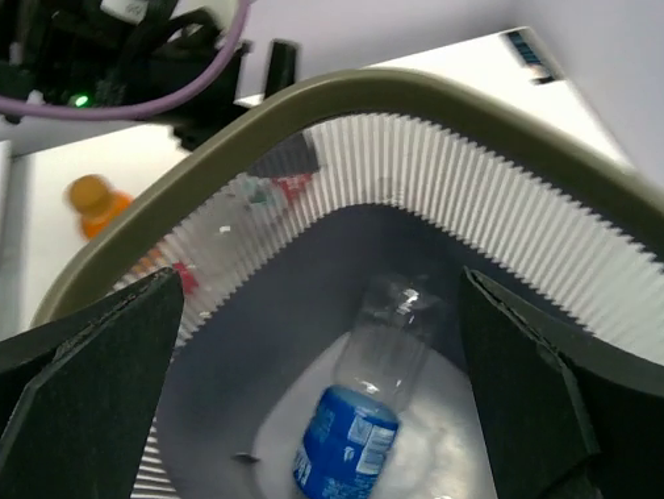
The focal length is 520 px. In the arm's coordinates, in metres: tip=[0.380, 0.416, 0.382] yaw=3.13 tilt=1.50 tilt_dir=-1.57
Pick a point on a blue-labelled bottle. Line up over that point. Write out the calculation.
Blue-labelled bottle: pixel (354, 429)
Spot straight below the gripper: (350, 469)
Offset right in the picture ≈ 0.004 m
Offset up in the picture ≈ 0.026 m
Picture right, in the arm's axes = (cos(yaw), sin(yaw)) = (cos(3.13), sin(3.13)) = (-1.000, 0.012)
Picture up, in the arm's axes = (-sin(yaw), cos(yaw)) = (-0.012, -1.000)
Move = offset right · picture right + offset up · picture up = 0.004 · (-1.000, 0.012) + 0.026 · (-0.012, -1.000) = (-0.004, -0.026) m
Target = tip + move = (0.380, 0.416) + (-0.004, -0.026) = (0.376, 0.390) m
Distance to move = √((-0.004)² + (-0.026)²) = 0.026 m
Lined up to begin with (within 0.02 m)? 0.026 ≥ 0.02, so no
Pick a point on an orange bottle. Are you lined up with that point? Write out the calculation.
Orange bottle: pixel (91, 195)
Spot straight below the gripper: (350, 469)
Offset right in the picture ≈ -0.241 m
Offset up in the picture ≈ 0.222 m
Picture right, in the arm's axes = (cos(yaw), sin(yaw)) = (cos(3.13), sin(3.13)) = (-1.000, 0.012)
Picture up, in the arm's axes = (-sin(yaw), cos(yaw)) = (-0.012, -1.000)
Move = offset right · picture right + offset up · picture up = -0.241 · (-1.000, 0.012) + 0.222 · (-0.012, -1.000) = (0.238, -0.225) m
Target = tip + move = (0.380, 0.416) + (0.238, -0.225) = (0.618, 0.191) m
Distance to move = √(0.238² + (-0.225)²) = 0.328 m
Lined up (within 0.02 m)? 0.328 ≥ 0.02, so no
